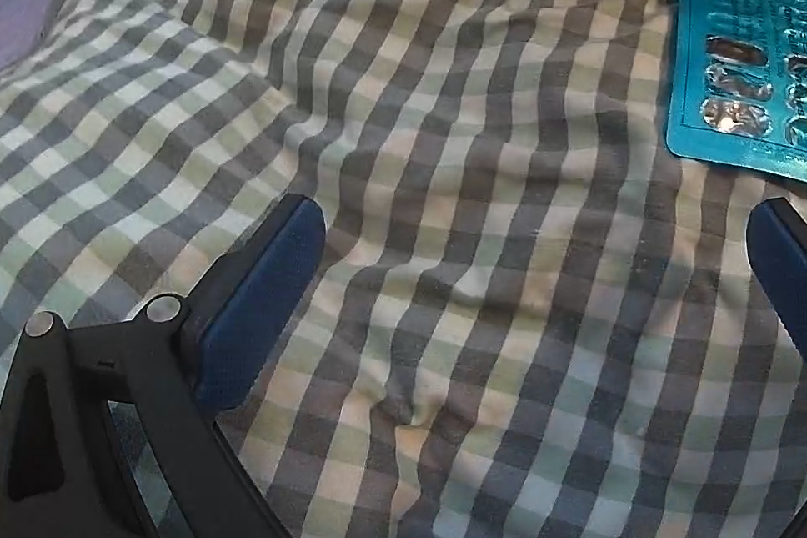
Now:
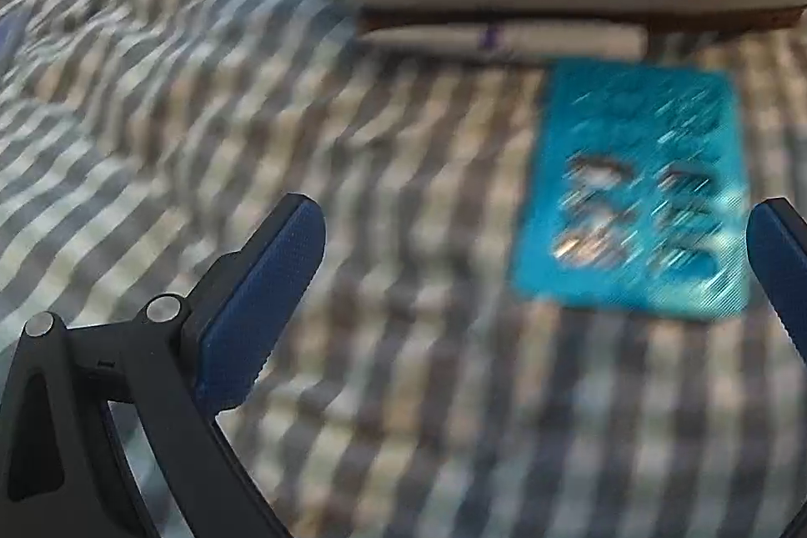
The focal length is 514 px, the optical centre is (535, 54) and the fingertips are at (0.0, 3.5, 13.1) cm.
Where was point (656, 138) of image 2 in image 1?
[778, 32]
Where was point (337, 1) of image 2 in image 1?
out of view
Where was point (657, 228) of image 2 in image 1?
[789, 105]
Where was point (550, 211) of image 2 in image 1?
[695, 82]
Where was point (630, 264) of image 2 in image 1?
[770, 134]
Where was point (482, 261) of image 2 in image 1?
[631, 125]
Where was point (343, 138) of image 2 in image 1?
[474, 19]
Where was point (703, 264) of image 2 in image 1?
out of view
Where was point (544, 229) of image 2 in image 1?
[691, 97]
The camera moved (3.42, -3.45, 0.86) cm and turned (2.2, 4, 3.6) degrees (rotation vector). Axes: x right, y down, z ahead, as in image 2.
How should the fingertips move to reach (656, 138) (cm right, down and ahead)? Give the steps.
Match in image 1: (778, 32)
Lens distortion: large, but it mostly cancels out here
With the camera's turn undone = (778, 32) rotated by (-2.2, -4, -3.6) degrees = (734, 38)
Disparity in y = 38 − 138 = -100 px
Pixels from centre = 38 − 54 = -16 px
Depth = (focal length × move down − pixels from centre × move ahead) / disparity = (514 × (-3.45) − (-16) × 0.86) / (-100) = (-1773.3 − (-13.76)) / (-100) = -1759.54 / (-100) = 17.6 cm
Right of the camera ≈ 4.3 cm
Down from the camera ≈ 3.0 cm
From the fingertips = (right, down, depth) − fingertips = (4.3, 3.0, 17.6) − (0.0, 3.5, 13.1) = (4.3, -0.5, 4.5) cm
If I closed now, would that point be between the fingertips? no
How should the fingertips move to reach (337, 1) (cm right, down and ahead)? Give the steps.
Match in image 1: out of view, so can't triangulate
Depth by eye ≈ 21.9 cm
Right of the camera ≈ -8.9 cm
Down from the camera ≈ -2.4 cm
From the fingertips = (right, down, depth) − fingertips = (-8.9, -2.4, 21.9) − (0.0, 3.5, 13.1) = (-8.9, -5.9, 8.8) cm
If I closed now, would that point be between the fingertips? no
